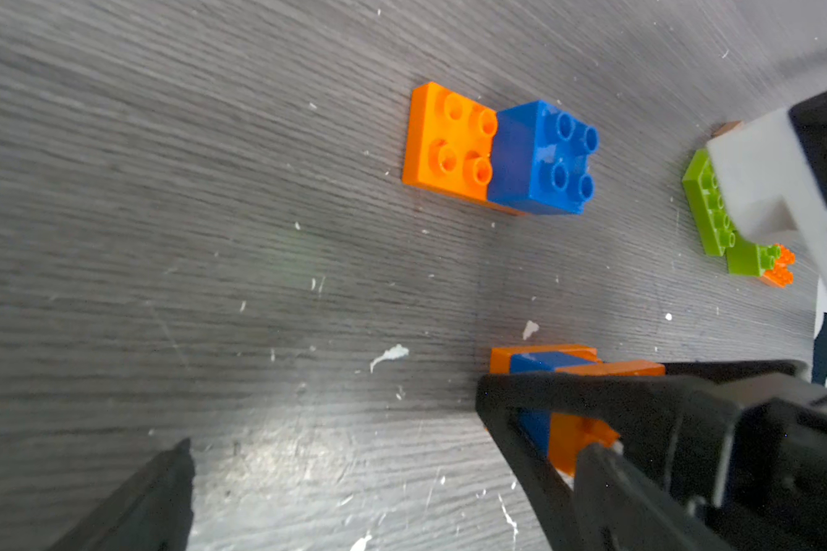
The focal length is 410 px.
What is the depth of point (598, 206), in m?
0.21
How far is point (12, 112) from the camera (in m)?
0.09
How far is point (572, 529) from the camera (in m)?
0.12
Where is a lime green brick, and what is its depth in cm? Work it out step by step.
Location: (719, 237)
Endpoints: (691, 161), (724, 254)
Span in pixels = sqrt((724 - 691)**2 + (254 - 161)**2) = 99 px
Physical span ~ 6.8 cm
Depth = focal length * physical span / span in pixels = 410 * 6.8 / 99 = 28.2 cm
